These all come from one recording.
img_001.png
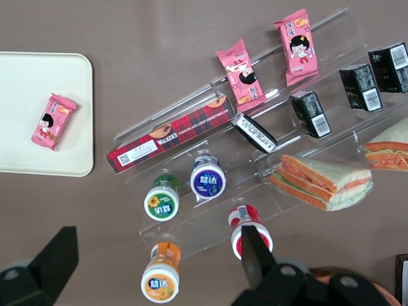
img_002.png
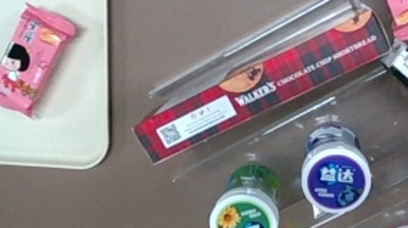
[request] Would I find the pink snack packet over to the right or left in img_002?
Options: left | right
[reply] left
